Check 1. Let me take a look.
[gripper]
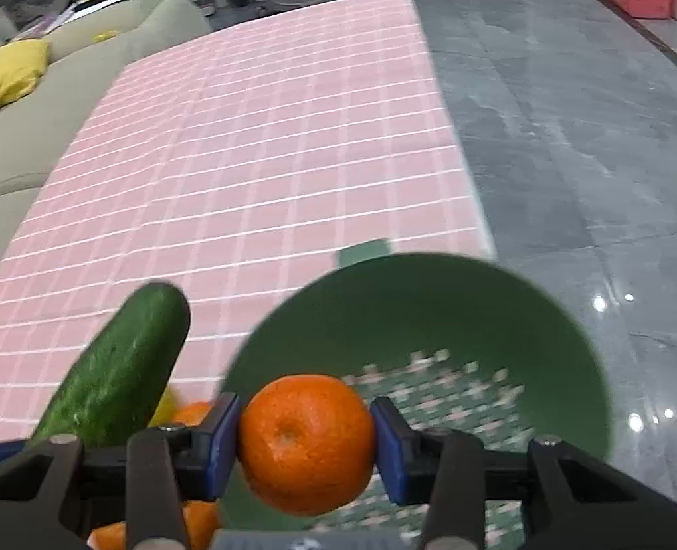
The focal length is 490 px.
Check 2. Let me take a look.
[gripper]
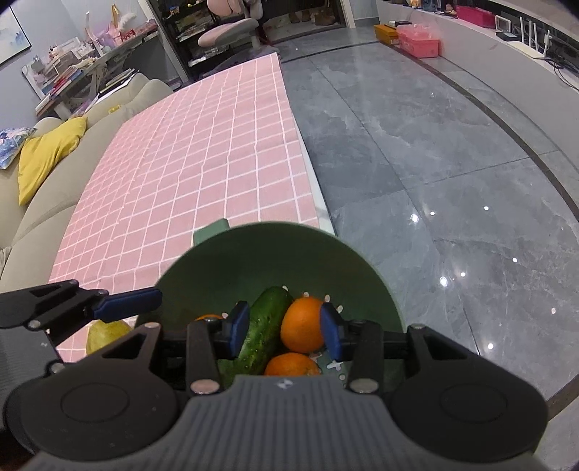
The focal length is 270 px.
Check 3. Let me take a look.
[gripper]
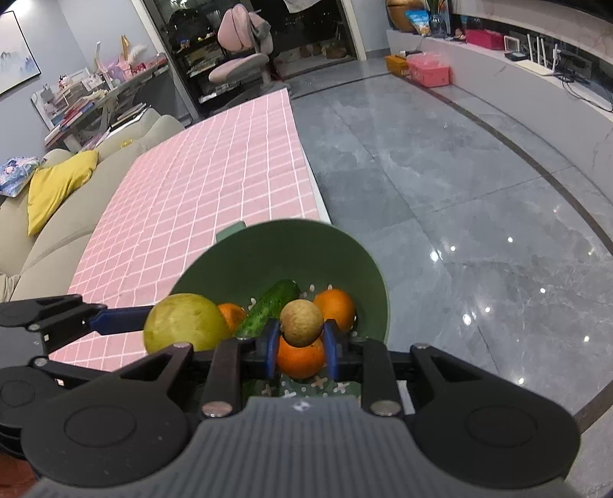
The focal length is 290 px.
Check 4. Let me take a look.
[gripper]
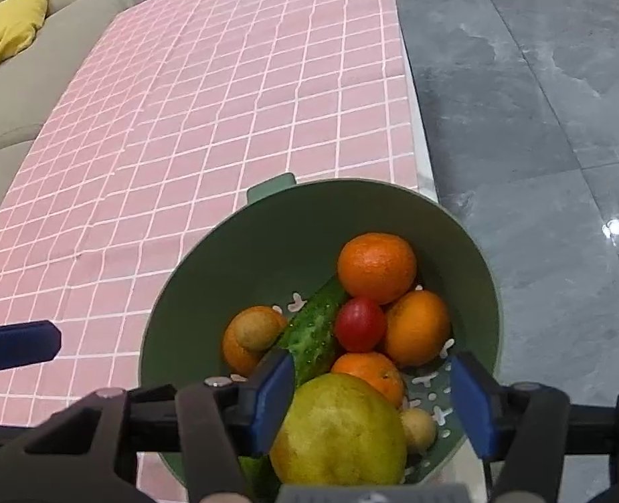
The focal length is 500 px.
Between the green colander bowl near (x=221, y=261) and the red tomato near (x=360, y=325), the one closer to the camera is the red tomato.
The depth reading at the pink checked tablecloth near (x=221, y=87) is 0.58 meters.
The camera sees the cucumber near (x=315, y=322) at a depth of 0.29 meters.
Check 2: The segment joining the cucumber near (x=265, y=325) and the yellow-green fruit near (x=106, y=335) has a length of 0.17 meters.
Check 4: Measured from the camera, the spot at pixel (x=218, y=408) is 0.09 meters away.
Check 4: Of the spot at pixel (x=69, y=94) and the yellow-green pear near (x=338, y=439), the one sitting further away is the spot at pixel (x=69, y=94).
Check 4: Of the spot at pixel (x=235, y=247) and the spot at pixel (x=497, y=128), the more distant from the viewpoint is the spot at pixel (x=497, y=128).
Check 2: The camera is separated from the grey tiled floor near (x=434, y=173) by 0.79 meters.
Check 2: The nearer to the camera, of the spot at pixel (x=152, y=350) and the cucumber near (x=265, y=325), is the spot at pixel (x=152, y=350).
